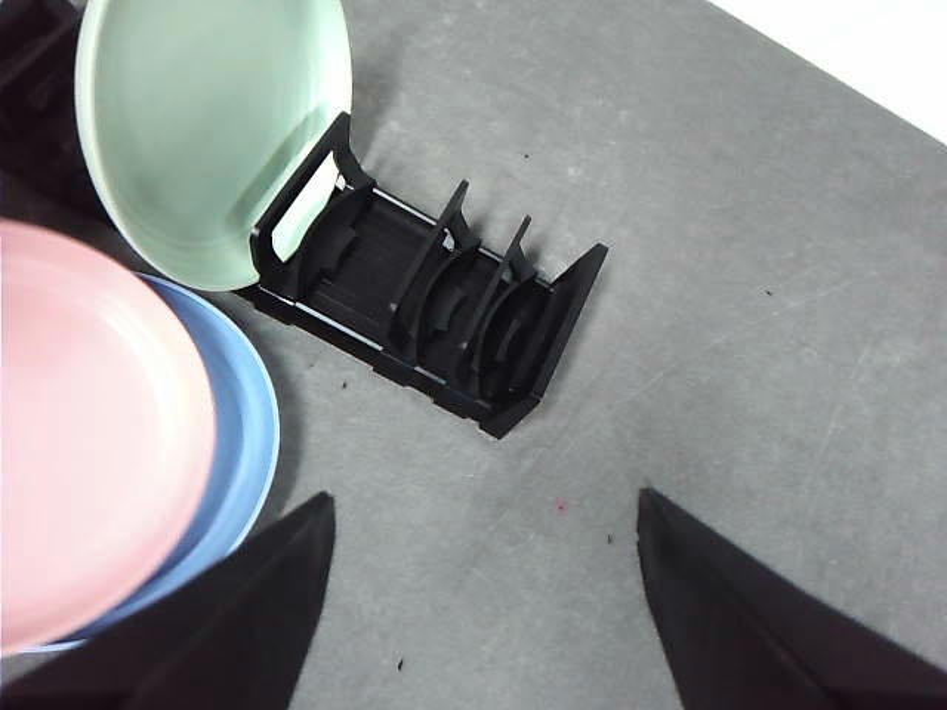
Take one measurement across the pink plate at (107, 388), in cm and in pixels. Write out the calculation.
True size ≈ 17.1 cm
Edges: (107, 258), (107, 610)
Apparent size = 610 − 258 = 352 px
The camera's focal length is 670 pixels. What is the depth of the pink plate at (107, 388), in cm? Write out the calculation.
Depth = focal length × true size ÷ apparent size = 670 × 17.1 ÷ 352 = 32.5 cm
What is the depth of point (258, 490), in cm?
36.0
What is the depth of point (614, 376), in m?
0.471
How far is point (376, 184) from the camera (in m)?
0.455
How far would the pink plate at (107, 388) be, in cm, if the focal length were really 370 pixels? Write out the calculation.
Depth = focal length × true size ÷ apparent size = 370 × 17.1 ÷ 352 = 18.0 cm
